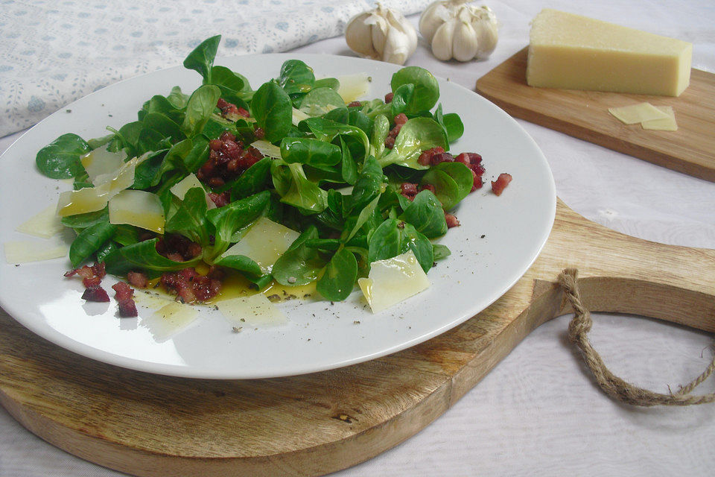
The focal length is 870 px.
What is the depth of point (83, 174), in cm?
46.0
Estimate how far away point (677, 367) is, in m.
0.421
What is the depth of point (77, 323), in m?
0.366
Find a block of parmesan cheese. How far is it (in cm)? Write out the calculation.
Position in the image: (604, 57)
Endpoints: (529, 45), (689, 70)
Apparent span = √((689 − 529)² + (70 − 45)²) = 162 px
Physical span ≈ 11.3 cm
Depth = focal length × physical span ÷ apparent span = 870 × 11.3 ÷ 162 = 60.7 cm
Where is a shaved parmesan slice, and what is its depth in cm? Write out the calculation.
Position in the image: (99, 190)
Endpoints: (58, 215), (148, 156)
Apparent span = √((148 − 58)² + (215 − 156)²) = 108 px
Physical span ≈ 5.2 cm
Depth = focal length × physical span ÷ apparent span = 870 × 5.2 ÷ 108 = 41.9 cm
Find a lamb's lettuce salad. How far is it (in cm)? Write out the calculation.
Position in the image: (281, 185)
Endpoints: (48, 177), (468, 171)
Apparent span = √((468 − 48)² + (177 − 171)²) = 420 px
Physical span ≈ 20.8 cm
Depth = focal length × physical span ÷ apparent span = 870 × 20.8 ÷ 420 = 43.1 cm
